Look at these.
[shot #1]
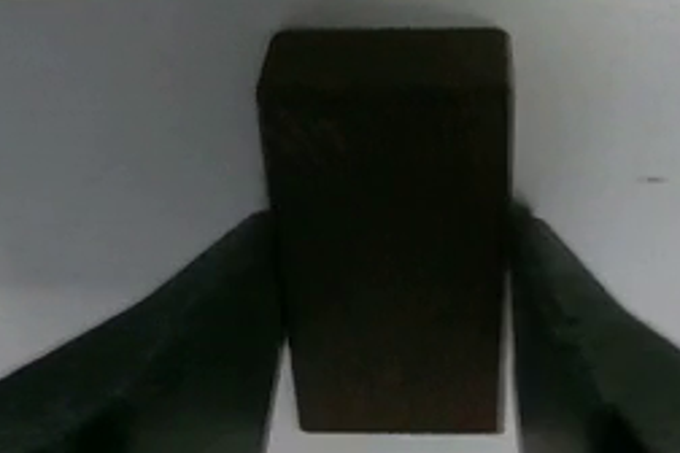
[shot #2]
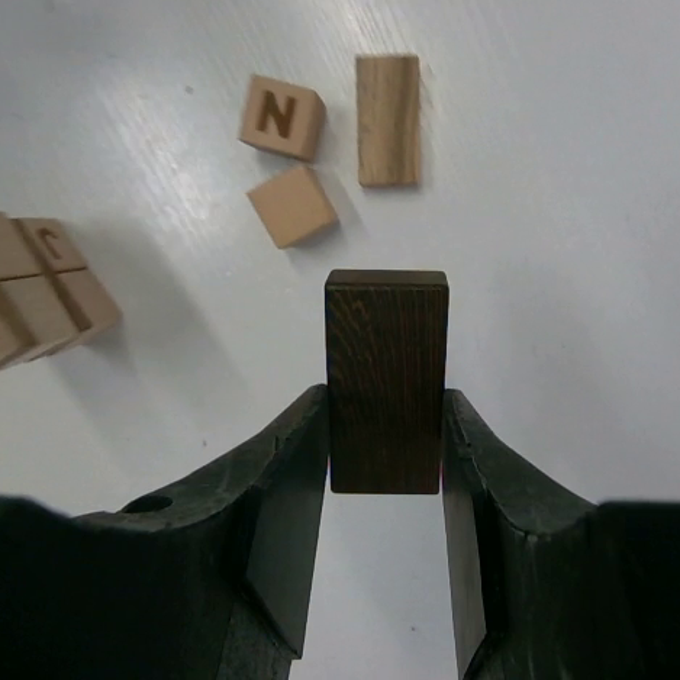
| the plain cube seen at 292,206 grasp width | 3.2 cm |
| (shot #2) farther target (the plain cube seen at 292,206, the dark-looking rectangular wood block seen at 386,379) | the plain cube |
